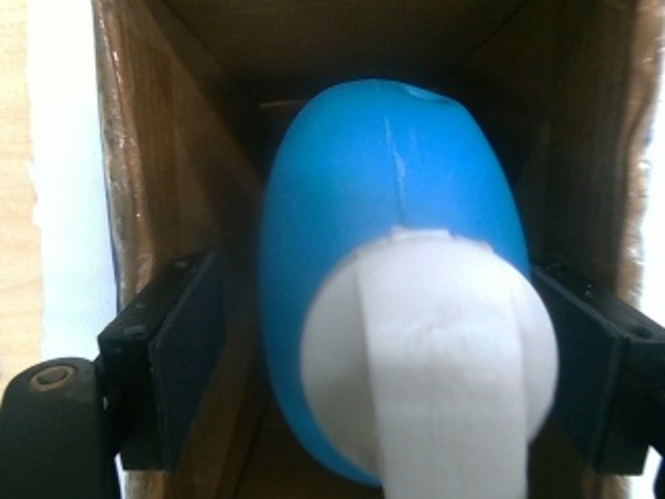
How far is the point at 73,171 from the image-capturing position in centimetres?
24.4

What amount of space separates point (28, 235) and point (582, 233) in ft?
0.91

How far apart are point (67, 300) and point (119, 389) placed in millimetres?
220

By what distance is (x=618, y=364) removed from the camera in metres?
0.07

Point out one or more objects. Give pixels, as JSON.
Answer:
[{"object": "box", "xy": [158, 188]}, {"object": "blue bottle", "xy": [385, 196]}, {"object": "white cap", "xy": [429, 352]}]

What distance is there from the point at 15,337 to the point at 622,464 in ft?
0.98

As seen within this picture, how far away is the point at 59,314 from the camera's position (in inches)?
9.91

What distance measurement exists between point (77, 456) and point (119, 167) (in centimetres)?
4.9

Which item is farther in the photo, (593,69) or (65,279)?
(65,279)

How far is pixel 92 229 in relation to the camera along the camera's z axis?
247 mm

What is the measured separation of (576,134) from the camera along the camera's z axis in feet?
0.36

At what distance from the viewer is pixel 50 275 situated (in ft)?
0.82

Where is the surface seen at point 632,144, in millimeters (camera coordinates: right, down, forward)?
(60, -21, 91)

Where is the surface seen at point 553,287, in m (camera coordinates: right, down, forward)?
(0.040, 0.007, 0.082)

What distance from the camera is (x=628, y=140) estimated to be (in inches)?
3.62

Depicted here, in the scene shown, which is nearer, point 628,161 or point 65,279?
point 628,161

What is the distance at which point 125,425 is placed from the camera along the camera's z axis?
0.07 metres

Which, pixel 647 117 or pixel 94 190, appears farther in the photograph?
pixel 94 190
